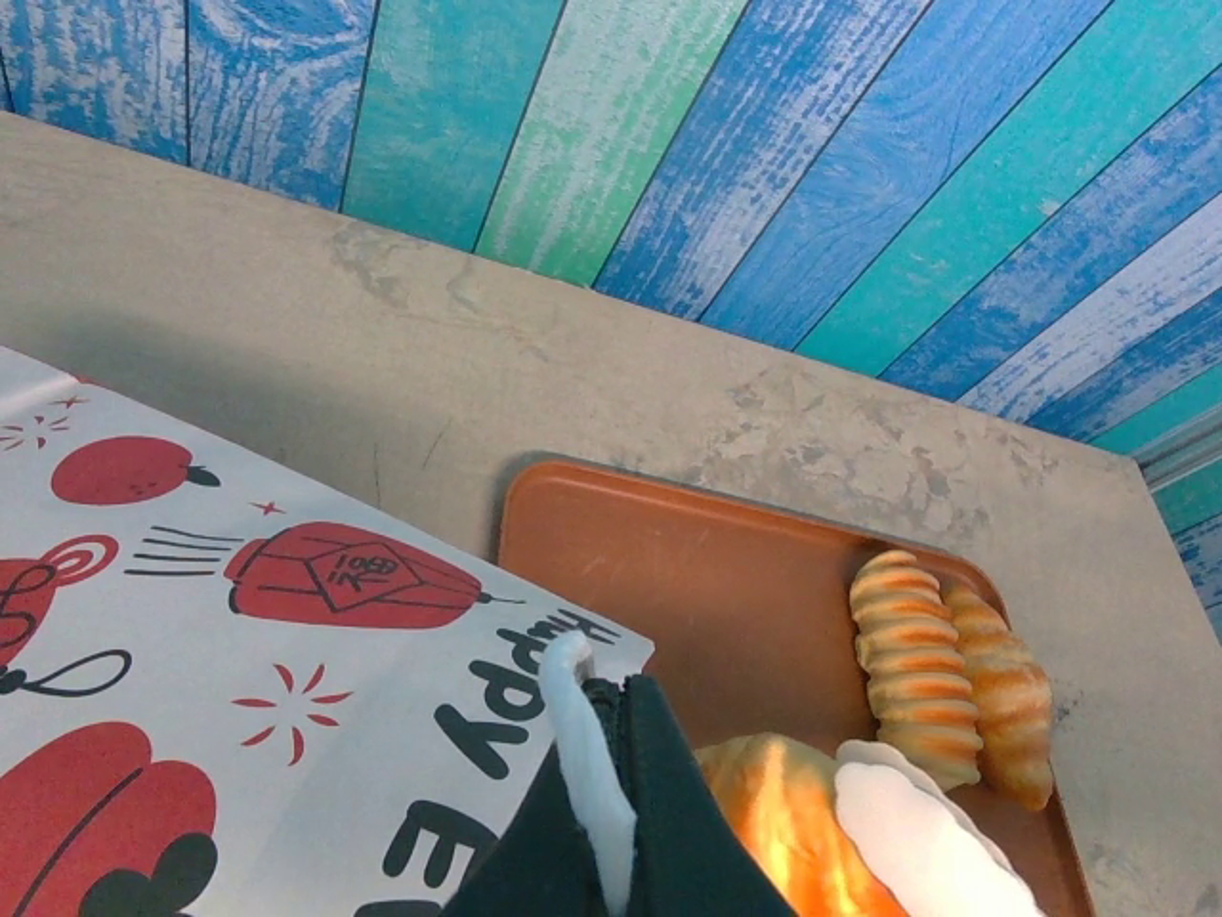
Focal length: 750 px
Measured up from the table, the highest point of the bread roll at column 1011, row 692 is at 2 inches.
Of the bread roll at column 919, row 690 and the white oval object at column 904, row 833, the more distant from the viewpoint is the bread roll.
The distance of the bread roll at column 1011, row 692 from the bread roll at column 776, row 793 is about 10 inches.
